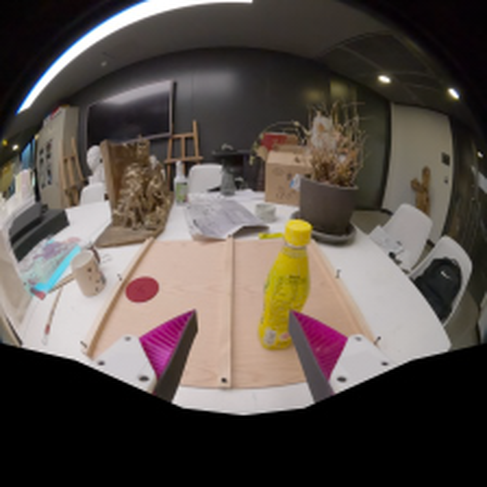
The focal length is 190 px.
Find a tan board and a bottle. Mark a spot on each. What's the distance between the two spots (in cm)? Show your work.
Tan board: at (196, 277), depth: about 46.6 cm
Bottle: at (285, 290), depth: about 22.2 cm
Gap across the image: about 17.2 cm
Depth gap = 46.6 - 22.2 = 24.4 cm
Straight-line distance = sqrt(gap across the image^2 + depth gap^2) = sqrt(17.2^2 + 24.4^2) = 29.9 cm
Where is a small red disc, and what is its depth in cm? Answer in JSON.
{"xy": [142, 290], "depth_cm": 40.4}
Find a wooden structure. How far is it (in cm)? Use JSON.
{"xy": [183, 140], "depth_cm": 215.7}
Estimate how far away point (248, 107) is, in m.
2.084
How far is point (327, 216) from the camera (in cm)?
59.9
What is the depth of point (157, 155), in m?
2.230
